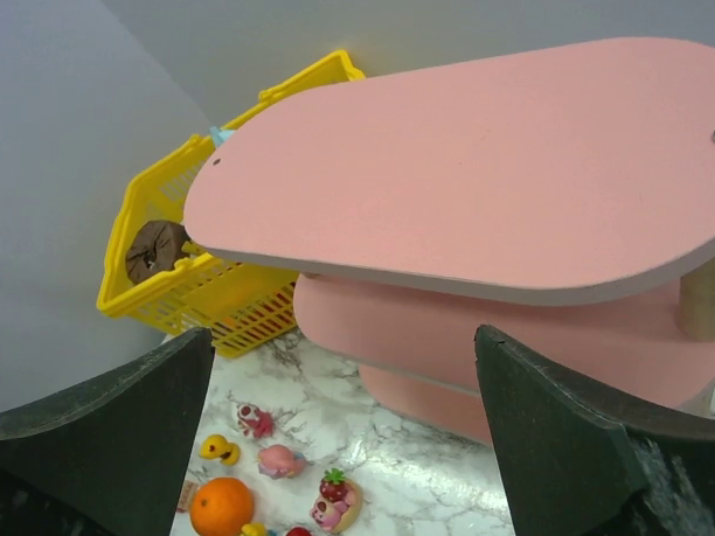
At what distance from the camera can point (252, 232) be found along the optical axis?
0.321m

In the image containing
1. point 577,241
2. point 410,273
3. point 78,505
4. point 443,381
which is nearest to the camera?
point 78,505

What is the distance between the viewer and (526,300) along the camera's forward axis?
0.210 metres

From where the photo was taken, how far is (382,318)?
44.1 centimetres

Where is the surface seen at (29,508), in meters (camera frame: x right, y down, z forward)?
(-0.048, 0.035, 0.067)

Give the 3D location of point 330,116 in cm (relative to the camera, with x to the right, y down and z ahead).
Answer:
(-2.2, -12.1, 36.7)

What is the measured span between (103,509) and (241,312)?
0.614 meters

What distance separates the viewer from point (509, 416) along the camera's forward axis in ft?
0.368

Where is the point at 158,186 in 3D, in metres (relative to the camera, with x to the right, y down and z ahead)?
(-0.357, -0.147, 0.823)

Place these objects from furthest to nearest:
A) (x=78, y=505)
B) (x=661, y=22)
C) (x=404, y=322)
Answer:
(x=661, y=22) → (x=404, y=322) → (x=78, y=505)

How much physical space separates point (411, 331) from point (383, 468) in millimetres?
234

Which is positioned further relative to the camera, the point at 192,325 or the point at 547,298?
the point at 192,325

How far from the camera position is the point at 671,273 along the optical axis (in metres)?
0.183

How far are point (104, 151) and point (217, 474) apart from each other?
0.601 metres

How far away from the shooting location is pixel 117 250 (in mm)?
695

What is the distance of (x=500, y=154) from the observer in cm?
25.4

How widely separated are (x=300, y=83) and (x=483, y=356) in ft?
2.302

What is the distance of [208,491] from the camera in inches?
22.51

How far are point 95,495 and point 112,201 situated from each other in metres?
0.888

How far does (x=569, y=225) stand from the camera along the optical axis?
0.207 metres

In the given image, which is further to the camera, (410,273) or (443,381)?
(443,381)

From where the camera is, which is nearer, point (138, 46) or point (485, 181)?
point (485, 181)

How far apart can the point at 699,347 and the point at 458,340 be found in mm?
168
